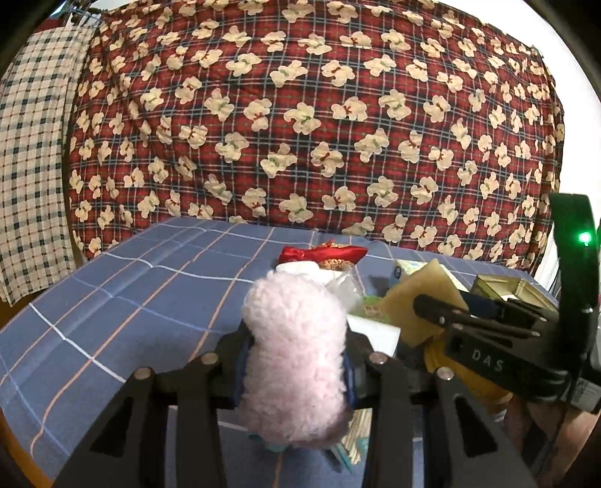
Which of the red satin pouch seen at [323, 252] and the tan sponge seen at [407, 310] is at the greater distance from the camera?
The red satin pouch
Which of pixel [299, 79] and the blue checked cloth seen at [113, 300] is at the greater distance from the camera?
Pixel [299, 79]
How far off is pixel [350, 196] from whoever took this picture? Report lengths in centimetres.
49 cm
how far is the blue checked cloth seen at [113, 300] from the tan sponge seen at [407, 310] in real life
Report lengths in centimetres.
32 cm
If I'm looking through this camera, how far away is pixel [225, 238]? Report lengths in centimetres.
44 cm
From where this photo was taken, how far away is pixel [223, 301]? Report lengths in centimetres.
25 cm
